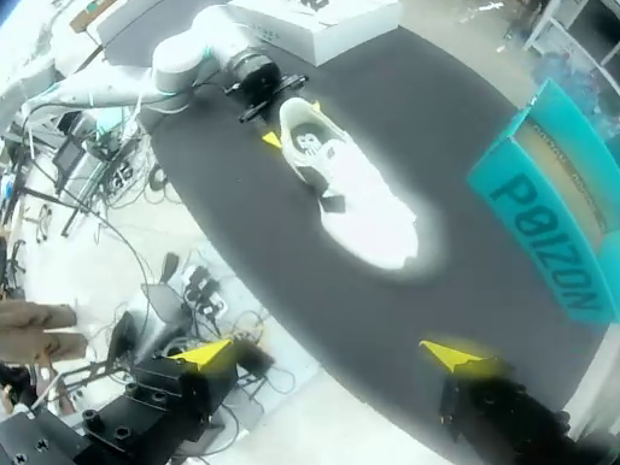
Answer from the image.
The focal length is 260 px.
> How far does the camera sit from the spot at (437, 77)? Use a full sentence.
The camera sees the spot at (437, 77) at a depth of 44.5 cm.
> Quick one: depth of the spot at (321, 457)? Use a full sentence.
The spot at (321, 457) appears at a camera distance of 96.1 cm.
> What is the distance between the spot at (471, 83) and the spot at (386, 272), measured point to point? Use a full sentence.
The spot at (471, 83) and the spot at (386, 272) are 49.4 cm apart.
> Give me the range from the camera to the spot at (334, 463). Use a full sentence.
In this image, the depth of the spot at (334, 463) is roughly 94.4 cm.
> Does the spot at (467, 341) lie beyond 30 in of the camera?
no
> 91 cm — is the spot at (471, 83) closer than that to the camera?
yes
